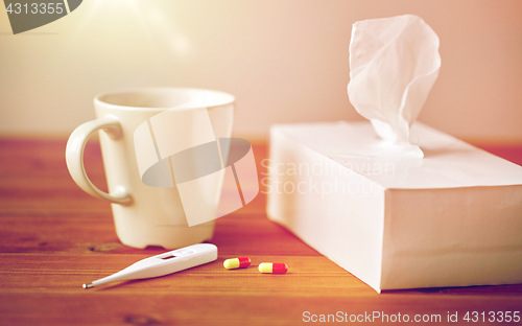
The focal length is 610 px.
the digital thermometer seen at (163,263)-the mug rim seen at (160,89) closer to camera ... The digital thermometer.
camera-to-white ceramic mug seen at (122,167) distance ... 0.392 m.
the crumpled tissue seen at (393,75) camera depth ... 0.412 m.
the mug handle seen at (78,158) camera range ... 0.371 m.
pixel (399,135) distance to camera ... 0.413 m.
